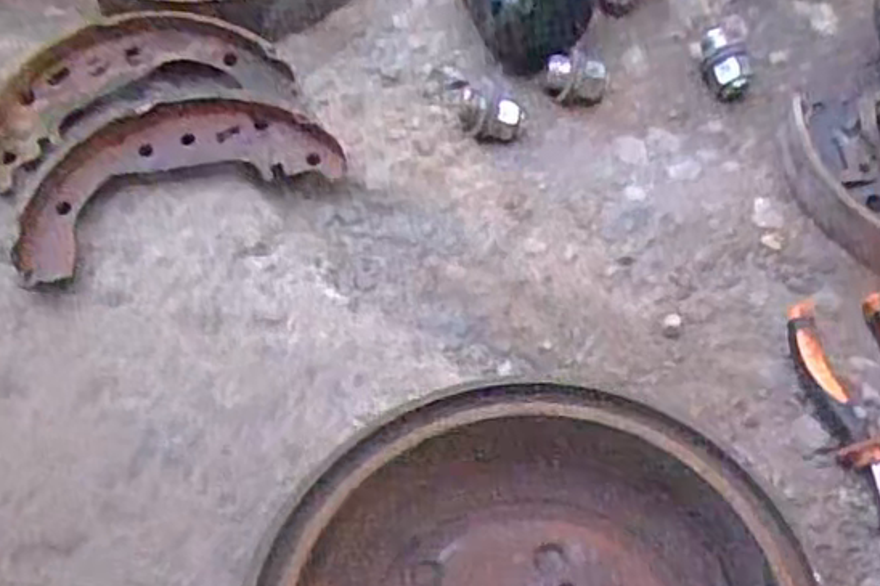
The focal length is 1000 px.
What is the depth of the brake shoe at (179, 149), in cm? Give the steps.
Edges: (13, 264), (338, 142)
Physical size across the line of sight ≈ 19.0 cm
Size in the image = √((338 − 13)² + (264 − 142)²) = 347 px
Depth = focal length × physical size / size in the image = 1000 × 19.0 / 347 = 54.8 cm
